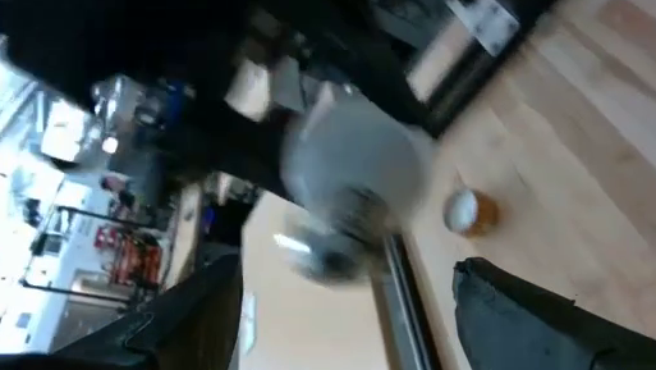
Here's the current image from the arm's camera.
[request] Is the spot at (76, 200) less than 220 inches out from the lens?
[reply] Yes.
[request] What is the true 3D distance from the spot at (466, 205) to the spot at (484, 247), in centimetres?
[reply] 5.7
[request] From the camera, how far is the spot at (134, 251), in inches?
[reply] 150.3
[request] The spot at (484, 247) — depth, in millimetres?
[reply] 518
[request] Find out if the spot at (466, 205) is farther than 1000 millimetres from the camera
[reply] No.
